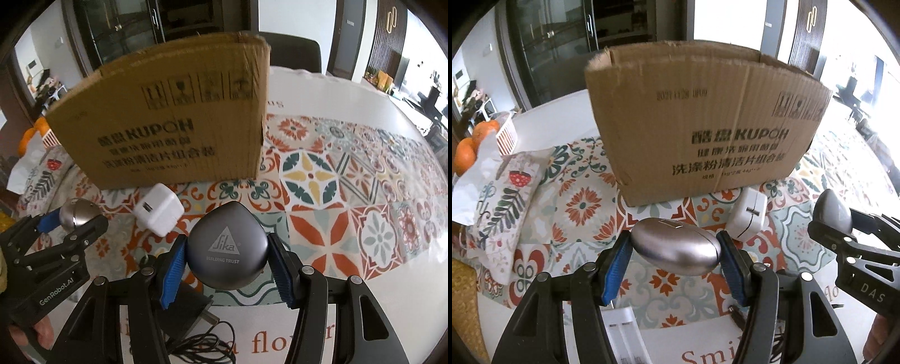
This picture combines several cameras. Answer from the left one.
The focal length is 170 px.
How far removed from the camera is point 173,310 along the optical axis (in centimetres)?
11.8

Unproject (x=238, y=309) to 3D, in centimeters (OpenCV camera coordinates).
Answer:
(1.1, 11.2, 13.9)

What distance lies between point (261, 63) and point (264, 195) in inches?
5.70

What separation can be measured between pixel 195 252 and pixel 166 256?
18 mm

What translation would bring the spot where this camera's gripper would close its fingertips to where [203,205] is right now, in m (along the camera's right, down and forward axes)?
(-0.027, -0.021, 0.069)

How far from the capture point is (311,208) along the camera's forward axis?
0.187 metres

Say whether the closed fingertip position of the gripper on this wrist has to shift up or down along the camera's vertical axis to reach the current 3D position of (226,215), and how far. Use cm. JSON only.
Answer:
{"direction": "up", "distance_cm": 2.2}

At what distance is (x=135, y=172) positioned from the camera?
0.599 feet

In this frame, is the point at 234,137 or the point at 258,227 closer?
the point at 258,227

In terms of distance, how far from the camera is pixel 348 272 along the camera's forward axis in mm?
143

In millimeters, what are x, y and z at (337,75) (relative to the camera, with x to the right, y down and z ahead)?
(2135, -2275, 2223)

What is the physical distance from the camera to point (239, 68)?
0.303 feet

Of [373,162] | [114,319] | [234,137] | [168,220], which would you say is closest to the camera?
[114,319]

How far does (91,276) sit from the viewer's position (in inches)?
6.08

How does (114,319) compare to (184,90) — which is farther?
(184,90)

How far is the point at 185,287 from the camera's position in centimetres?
13.3

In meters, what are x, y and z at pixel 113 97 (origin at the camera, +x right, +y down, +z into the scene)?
(-0.089, -0.075, 0.098)

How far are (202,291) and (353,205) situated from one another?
213mm

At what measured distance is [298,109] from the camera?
294mm

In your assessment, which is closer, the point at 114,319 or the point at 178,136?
the point at 114,319

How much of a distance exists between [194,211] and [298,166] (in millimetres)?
147

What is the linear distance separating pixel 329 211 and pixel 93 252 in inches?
12.25

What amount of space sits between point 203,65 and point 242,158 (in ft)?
0.332

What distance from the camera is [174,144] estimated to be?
0.499 feet

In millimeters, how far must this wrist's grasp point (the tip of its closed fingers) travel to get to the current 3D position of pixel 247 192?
87

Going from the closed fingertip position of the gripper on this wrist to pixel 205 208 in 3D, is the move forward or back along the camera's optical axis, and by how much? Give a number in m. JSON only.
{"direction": "forward", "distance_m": 0.068}

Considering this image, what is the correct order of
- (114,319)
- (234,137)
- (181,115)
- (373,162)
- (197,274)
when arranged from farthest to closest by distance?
(373,162), (234,137), (181,115), (197,274), (114,319)
